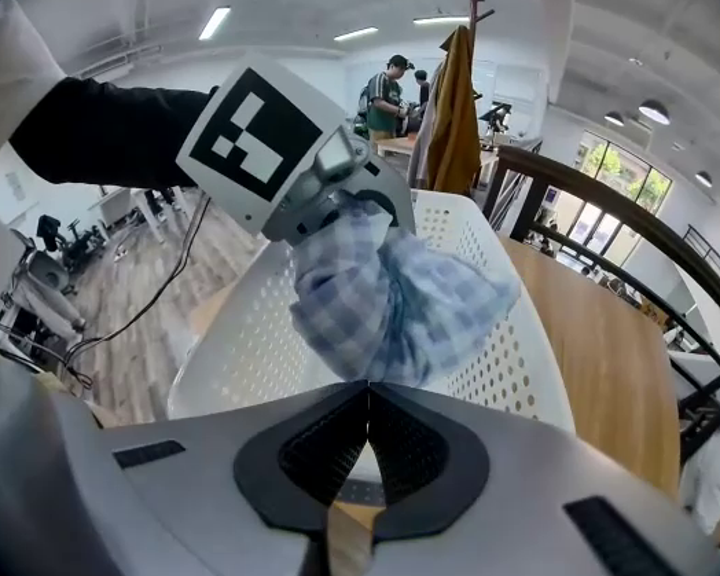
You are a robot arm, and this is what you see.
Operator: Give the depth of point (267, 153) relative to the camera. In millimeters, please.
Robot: 113 millimeters, roughly.
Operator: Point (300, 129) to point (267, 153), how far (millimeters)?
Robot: approx 26 millimeters
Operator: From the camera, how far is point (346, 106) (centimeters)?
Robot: I'd estimate 477.4 centimeters.
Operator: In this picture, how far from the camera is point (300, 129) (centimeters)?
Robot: Its depth is about 11.1 centimeters.
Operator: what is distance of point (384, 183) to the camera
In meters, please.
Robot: Its depth is about 0.164 meters.
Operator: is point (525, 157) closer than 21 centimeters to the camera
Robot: no
